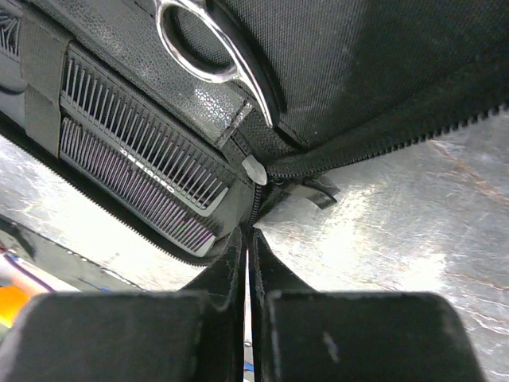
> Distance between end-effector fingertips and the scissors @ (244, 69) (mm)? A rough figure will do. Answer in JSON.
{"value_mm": 86}
